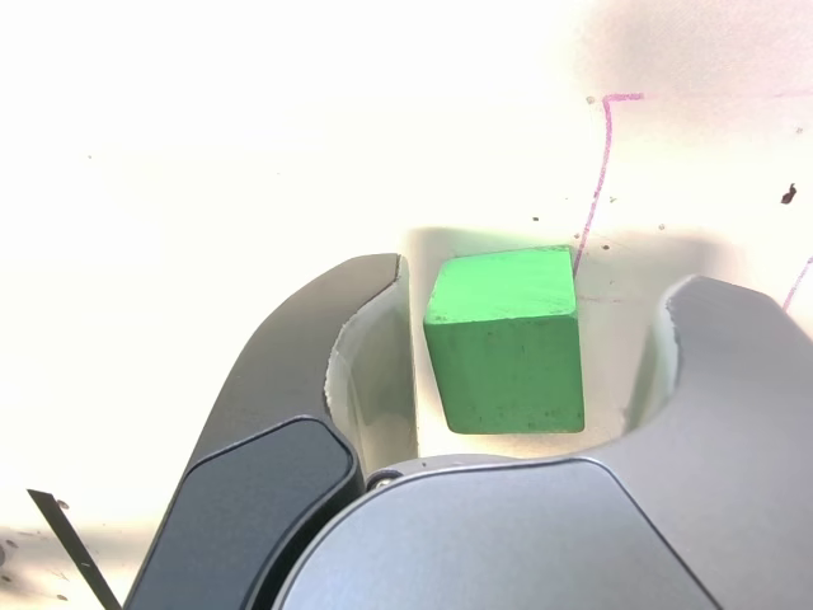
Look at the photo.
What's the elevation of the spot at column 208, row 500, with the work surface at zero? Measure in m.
0.113 m
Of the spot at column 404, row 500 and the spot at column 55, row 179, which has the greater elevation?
the spot at column 404, row 500
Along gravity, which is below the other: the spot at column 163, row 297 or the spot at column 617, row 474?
the spot at column 163, row 297
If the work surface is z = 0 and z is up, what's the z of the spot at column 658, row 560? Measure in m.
0.114 m
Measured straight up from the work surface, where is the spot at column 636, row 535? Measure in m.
0.112 m
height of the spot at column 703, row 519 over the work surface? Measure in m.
0.108 m
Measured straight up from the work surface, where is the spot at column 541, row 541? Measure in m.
0.114 m
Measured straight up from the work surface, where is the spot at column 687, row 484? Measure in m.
0.104 m
